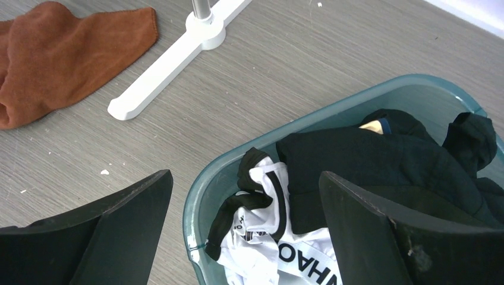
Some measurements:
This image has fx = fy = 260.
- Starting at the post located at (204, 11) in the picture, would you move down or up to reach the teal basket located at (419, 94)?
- Down.
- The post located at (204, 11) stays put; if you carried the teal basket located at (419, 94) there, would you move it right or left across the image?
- Left.
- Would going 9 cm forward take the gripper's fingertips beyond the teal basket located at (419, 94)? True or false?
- False.
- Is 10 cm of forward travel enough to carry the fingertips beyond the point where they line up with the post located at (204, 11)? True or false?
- False.
